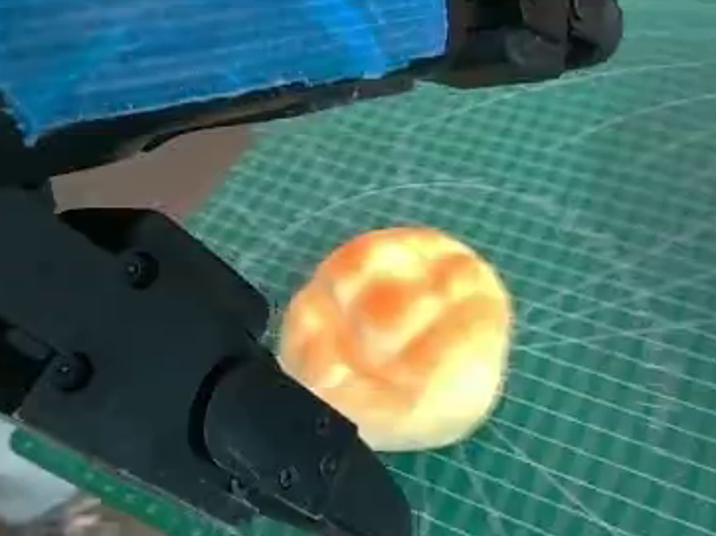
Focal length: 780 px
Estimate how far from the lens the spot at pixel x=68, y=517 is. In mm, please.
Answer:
Somewhere near 1039 millimeters.
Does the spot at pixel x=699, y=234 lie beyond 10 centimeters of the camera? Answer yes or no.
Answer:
yes
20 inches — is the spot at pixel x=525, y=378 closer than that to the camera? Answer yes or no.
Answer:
yes
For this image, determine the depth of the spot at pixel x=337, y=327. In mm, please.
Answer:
248 millimeters, roughly.
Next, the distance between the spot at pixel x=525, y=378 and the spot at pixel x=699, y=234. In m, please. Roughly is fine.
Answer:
Best guess: 0.09 meters.
